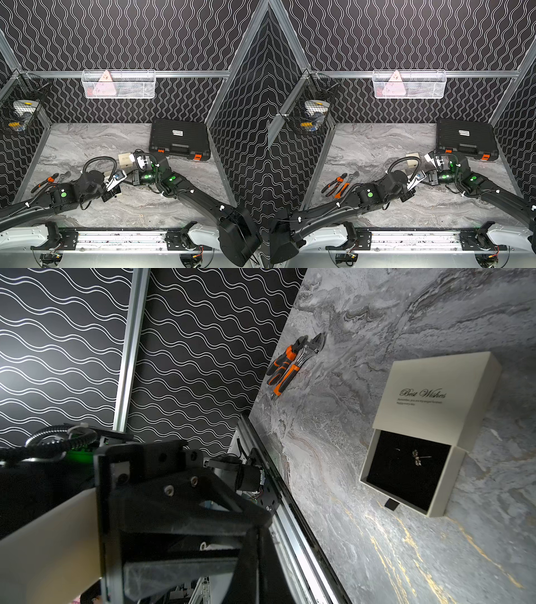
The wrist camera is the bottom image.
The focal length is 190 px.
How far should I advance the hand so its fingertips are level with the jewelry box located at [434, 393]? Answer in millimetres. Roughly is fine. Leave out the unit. 120
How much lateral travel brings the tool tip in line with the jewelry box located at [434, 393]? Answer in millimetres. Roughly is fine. right: 172
